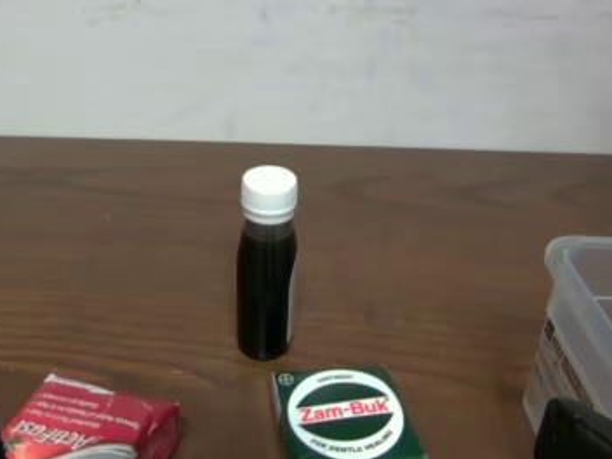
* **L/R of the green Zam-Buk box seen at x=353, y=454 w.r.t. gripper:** Right
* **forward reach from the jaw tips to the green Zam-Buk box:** 4.6 inches
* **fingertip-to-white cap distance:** 8.1 inches
